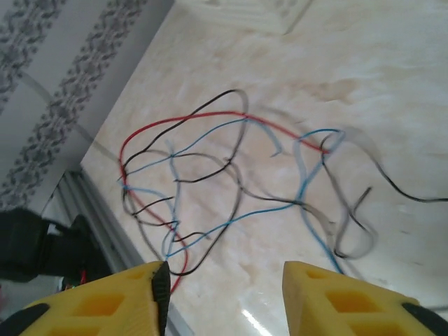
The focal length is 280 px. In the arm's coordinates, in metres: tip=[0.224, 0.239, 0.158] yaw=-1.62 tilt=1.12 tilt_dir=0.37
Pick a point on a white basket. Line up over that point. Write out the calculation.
White basket: pixel (268, 15)
Where the gripper would land: (360, 300)
Offset right in the picture ~ -0.017 m
Offset up in the picture ~ 0.299 m
Picture right, in the arm's axes = (cos(yaw), sin(yaw)) = (cos(-1.62), sin(-1.62)) = (-0.049, -0.999)
Picture up, in the arm's axes = (-sin(yaw), cos(yaw)) = (0.999, -0.049)
Move = offset right * picture right + offset up * picture up = -0.017 * (-0.049, -0.999) + 0.299 * (0.999, -0.049) = (0.300, 0.002) m
New position = tip + move = (0.224, 0.239) + (0.300, 0.002) = (0.524, 0.241) m
Length of the move = sqrt(0.300**2 + 0.002**2) = 0.300 m
Lined up before moving (within 0.02 m)? 0.300 >= 0.02, so no
